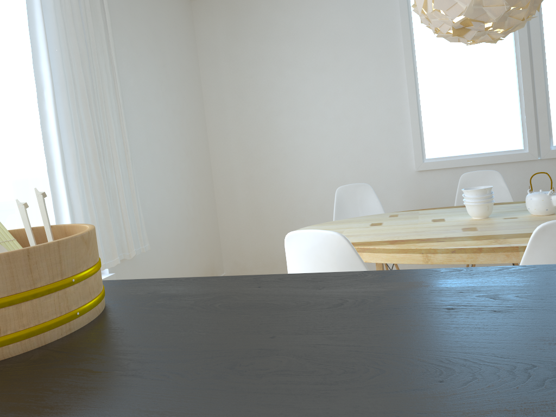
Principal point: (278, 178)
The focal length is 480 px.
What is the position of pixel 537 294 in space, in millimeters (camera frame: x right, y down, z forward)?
(346, 156, 642)

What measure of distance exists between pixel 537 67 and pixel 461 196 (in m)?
1.29

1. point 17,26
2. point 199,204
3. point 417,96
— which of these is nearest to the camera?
point 17,26

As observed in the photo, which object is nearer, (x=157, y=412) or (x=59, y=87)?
(x=157, y=412)

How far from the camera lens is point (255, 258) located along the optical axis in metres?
4.58

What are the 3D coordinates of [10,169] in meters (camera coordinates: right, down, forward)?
(-1.40, -0.05, 2.51)

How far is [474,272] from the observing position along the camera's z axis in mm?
773

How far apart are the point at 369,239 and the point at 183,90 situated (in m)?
2.56

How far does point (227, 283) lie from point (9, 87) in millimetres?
2242

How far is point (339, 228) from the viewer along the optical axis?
2648 mm

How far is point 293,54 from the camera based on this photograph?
431 centimetres

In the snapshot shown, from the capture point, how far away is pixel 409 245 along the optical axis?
2043mm

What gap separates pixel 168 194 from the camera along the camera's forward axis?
12.5 ft

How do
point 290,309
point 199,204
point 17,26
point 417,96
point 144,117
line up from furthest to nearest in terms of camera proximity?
point 199,204
point 417,96
point 144,117
point 17,26
point 290,309

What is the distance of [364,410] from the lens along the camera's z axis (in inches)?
16.2

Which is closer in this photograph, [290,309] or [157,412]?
[157,412]

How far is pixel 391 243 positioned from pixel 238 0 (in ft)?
10.2

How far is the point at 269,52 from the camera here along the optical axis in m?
4.37

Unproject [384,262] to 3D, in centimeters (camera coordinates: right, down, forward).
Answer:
(46, 36, 205)

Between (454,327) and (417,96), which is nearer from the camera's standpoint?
(454,327)

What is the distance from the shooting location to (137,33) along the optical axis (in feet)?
11.8

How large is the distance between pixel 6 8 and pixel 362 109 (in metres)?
2.73

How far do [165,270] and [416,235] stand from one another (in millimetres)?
2134
